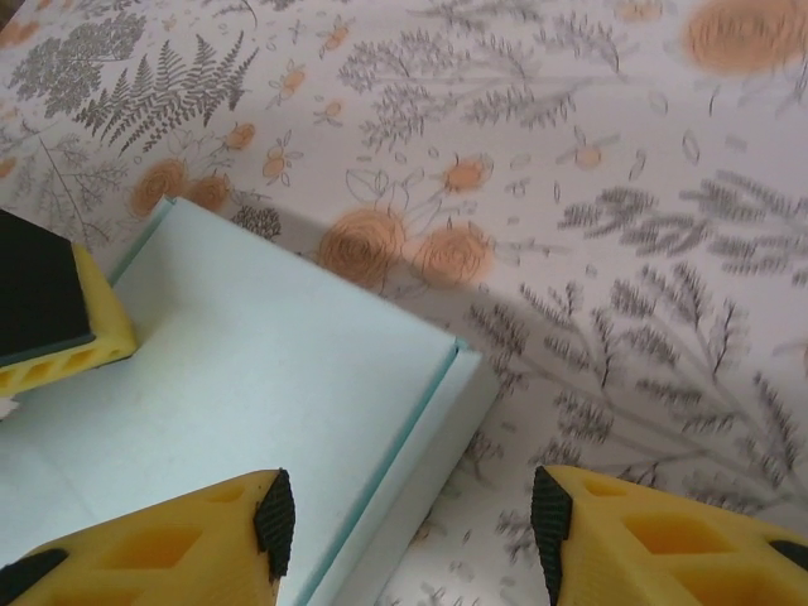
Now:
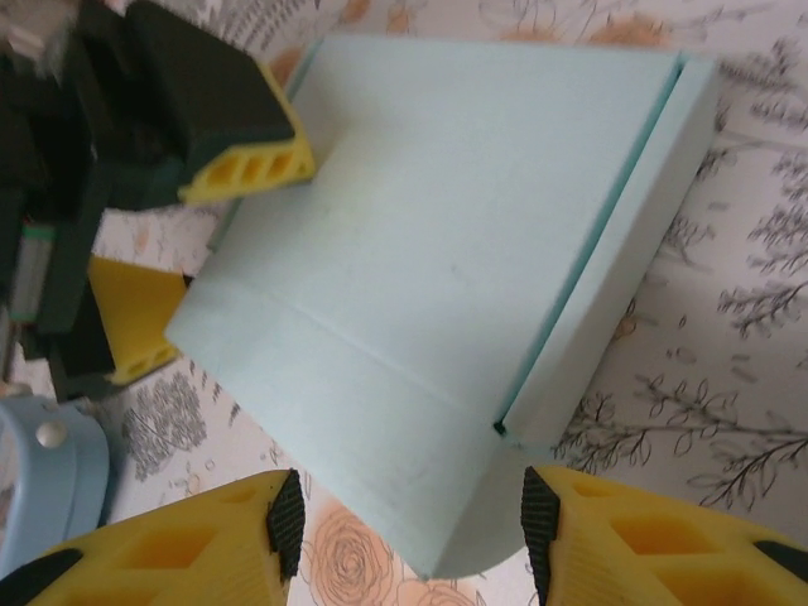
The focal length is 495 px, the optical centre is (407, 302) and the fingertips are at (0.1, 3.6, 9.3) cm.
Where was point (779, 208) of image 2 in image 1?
[553, 441]
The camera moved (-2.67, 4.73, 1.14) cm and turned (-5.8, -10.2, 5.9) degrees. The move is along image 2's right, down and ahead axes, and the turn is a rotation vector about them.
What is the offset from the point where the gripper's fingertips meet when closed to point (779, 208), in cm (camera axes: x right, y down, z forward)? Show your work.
Same point in image 1: (553, 441)
Lens distortion: small
Corrected for the turn = (553, 441) rotated by (5.8, 10.2, -5.9) degrees = (663, 375)
Disparity in y = 375 - 208 = 167 px
Pixels from centre = 375 - 302 = 73 px
Depth = (focal length * move down - pixels from centre * move ahead) / disparity = (495 * 4.73 - 73 * 1.14) / 167 = (2341.35 - 83.22) / 167 = 2258.13 / 167 = 13.5 cm
Right of the camera ~ 10.3 cm
Down from the camera ~ -2.6 cm
From the fingertips = (right, down, depth) - fingertips = (10.3, -2.6, 13.5) - (0.1, 3.6, 9.3) = (10.2, -6.2, 4.2) cm
Between the fingers? no
